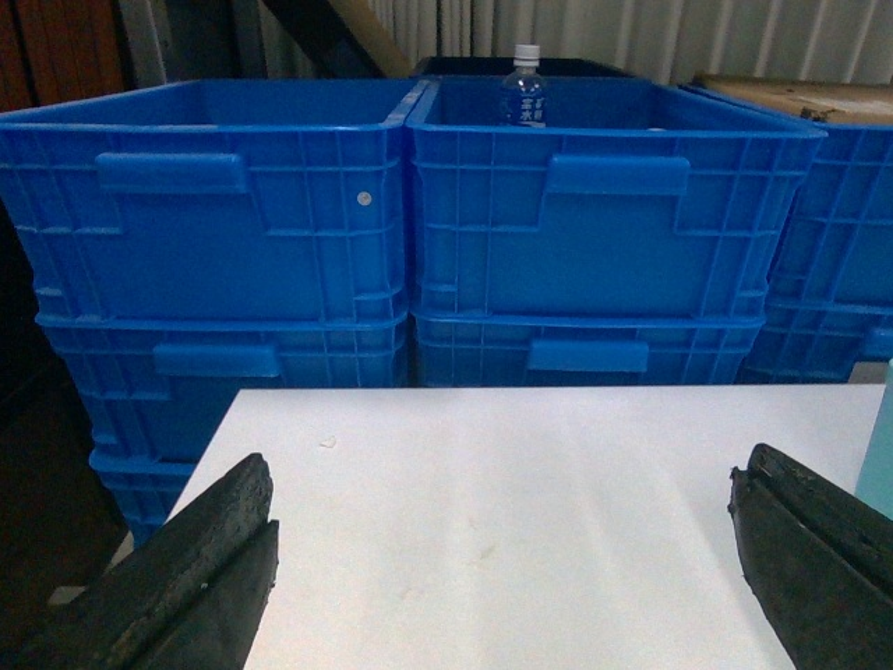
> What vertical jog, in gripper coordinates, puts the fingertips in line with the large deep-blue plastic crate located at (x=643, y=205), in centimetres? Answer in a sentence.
The up/down move of the end effector in its own frame that lines it up with the large deep-blue plastic crate located at (x=643, y=205) is 6.0 cm down.
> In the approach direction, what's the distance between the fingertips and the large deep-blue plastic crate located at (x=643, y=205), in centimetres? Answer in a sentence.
Along the gripper's pointing direction, the large deep-blue plastic crate located at (x=643, y=205) lies ahead of the fingertips by 36.7 cm.
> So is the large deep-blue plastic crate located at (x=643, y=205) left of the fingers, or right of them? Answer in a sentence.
Measured against the claw, the large deep-blue plastic crate located at (x=643, y=205) lies right.
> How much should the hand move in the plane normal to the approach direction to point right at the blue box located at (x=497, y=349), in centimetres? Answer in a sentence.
The alignment correction needed for the blue box located at (x=497, y=349) in the tool frame is 2.7 cm right and 19.3 cm down.
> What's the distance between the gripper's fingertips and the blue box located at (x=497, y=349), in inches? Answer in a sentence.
Distance from the claw tips to the blue box located at (x=497, y=349) is estimated at 16.3 in.
